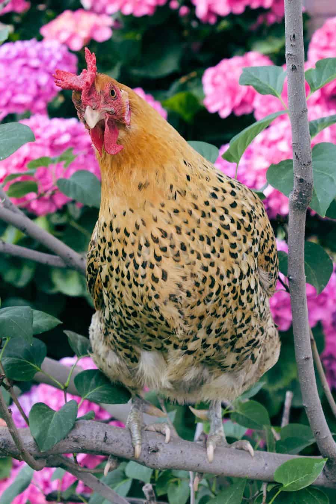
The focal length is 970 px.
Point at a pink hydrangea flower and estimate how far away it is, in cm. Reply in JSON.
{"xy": [78, 28], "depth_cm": 158.0}
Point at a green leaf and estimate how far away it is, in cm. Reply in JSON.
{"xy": [247, 137], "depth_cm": 98.4}
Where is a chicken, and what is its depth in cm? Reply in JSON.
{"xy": [173, 260], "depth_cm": 93.5}
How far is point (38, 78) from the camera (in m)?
1.422
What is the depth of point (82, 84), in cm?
90.6
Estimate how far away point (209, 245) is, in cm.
94.3
